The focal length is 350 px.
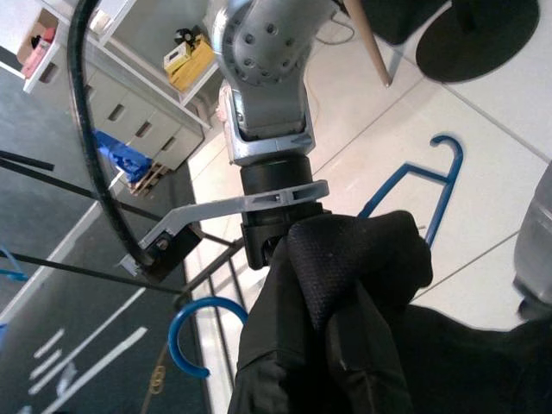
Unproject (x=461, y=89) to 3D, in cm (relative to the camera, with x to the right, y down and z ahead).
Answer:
(50.8, -32.4, 96.4)

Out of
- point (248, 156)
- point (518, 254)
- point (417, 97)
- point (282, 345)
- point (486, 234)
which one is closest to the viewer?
point (282, 345)

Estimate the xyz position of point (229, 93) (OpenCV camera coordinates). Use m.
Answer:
(-0.031, -0.071, 0.221)

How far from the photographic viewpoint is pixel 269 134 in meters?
0.228

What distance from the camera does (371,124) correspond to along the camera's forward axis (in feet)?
3.608

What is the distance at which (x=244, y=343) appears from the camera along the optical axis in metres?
0.066

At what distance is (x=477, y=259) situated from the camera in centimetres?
79.0

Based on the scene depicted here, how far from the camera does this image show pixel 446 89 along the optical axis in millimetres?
988

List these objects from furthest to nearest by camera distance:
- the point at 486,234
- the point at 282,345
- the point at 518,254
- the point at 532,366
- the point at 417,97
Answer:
1. the point at 417,97
2. the point at 486,234
3. the point at 518,254
4. the point at 532,366
5. the point at 282,345

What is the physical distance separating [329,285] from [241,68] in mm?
170

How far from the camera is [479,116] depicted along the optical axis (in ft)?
2.995

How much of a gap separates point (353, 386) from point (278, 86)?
7.51 inches

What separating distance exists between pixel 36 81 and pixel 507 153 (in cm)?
161.7

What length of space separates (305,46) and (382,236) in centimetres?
15.6

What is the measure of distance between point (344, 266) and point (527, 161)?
3.102 feet

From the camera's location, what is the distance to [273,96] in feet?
0.721

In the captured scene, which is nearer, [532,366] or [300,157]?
[532,366]

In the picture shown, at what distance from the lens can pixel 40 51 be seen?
1.333 meters

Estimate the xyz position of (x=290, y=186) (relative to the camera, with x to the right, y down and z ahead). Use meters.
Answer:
(0.007, -0.013, 0.230)

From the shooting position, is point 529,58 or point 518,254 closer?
point 518,254

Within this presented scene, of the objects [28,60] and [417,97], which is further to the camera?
[28,60]

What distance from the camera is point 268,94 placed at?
0.219 meters

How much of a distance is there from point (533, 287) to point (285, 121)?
379 mm
